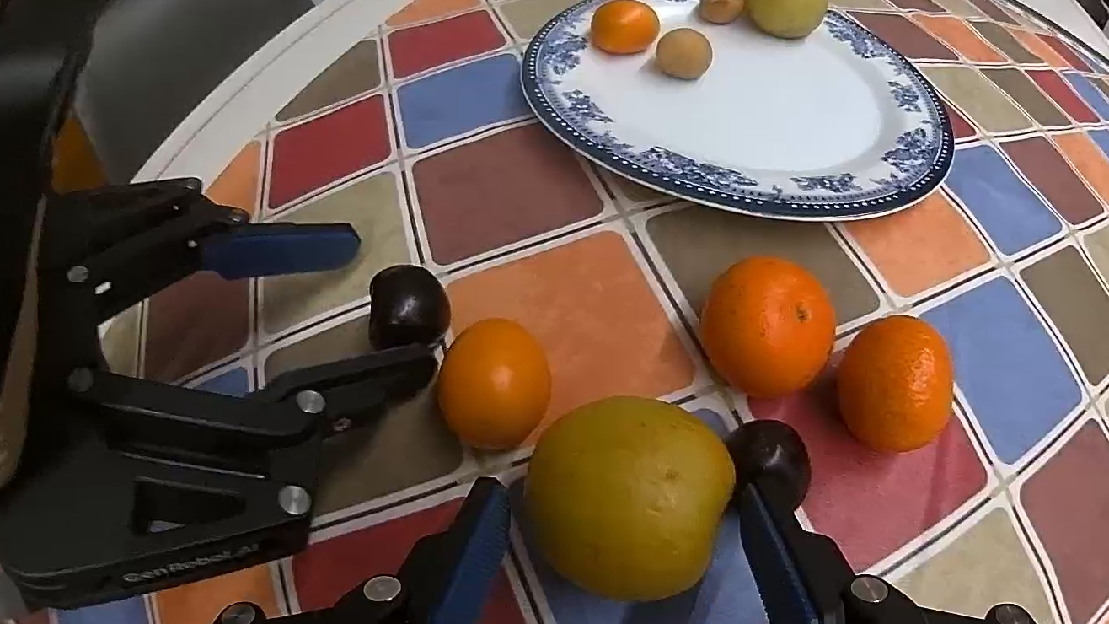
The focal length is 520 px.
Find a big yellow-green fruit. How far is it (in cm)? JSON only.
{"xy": [628, 492], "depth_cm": 9.9}
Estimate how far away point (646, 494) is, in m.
0.099
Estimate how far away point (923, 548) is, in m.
0.133
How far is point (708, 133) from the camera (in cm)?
20.9
